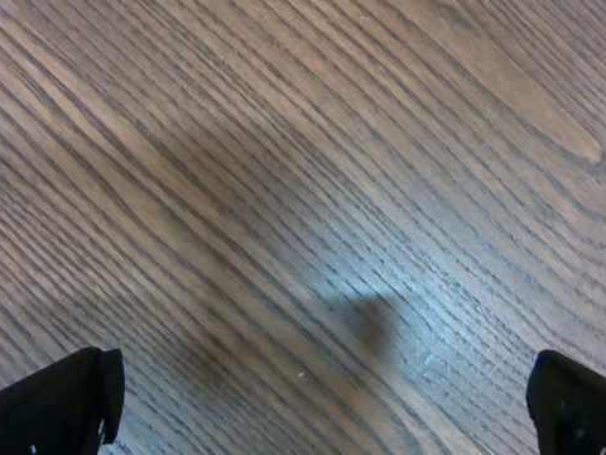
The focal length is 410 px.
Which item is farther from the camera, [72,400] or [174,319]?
[174,319]

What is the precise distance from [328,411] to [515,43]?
0.16 m

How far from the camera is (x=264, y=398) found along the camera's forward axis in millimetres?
142

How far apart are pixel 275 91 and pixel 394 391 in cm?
11.9

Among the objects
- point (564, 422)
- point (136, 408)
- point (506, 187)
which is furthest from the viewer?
point (506, 187)

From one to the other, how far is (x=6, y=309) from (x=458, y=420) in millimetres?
162

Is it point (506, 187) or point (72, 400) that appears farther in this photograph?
point (506, 187)

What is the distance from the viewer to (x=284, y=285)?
5.79 inches

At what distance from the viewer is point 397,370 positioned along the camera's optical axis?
147 millimetres

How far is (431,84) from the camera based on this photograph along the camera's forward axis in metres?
0.16

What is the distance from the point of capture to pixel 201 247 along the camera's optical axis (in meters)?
0.15

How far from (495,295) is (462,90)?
0.268 ft

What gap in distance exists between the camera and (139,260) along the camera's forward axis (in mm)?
143

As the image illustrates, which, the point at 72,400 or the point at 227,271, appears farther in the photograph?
the point at 227,271

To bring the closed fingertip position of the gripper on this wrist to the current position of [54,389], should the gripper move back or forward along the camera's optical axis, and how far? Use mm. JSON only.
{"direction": "back", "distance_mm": 20}

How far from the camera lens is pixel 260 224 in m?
0.15

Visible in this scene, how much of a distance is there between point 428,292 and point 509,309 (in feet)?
0.11

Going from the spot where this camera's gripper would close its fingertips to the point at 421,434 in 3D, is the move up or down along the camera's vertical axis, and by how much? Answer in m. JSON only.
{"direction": "down", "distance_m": 0.040}

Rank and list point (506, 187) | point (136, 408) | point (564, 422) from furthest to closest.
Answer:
point (506, 187) > point (136, 408) > point (564, 422)

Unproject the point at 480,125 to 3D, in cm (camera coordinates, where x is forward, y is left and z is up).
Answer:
(16.2, -7.1, 4.1)

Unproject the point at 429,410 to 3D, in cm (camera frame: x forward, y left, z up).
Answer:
(14.7, -4.6, -6.6)

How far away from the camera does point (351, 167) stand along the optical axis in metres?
0.15

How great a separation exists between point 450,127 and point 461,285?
62 millimetres

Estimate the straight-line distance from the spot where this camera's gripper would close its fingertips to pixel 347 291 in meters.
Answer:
0.06

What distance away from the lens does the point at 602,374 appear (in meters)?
0.15

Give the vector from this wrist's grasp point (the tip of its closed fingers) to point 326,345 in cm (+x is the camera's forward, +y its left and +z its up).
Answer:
(5.1, -0.7, -0.8)

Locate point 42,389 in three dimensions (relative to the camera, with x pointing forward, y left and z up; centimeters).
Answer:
(7.3, 4.6, -2.9)
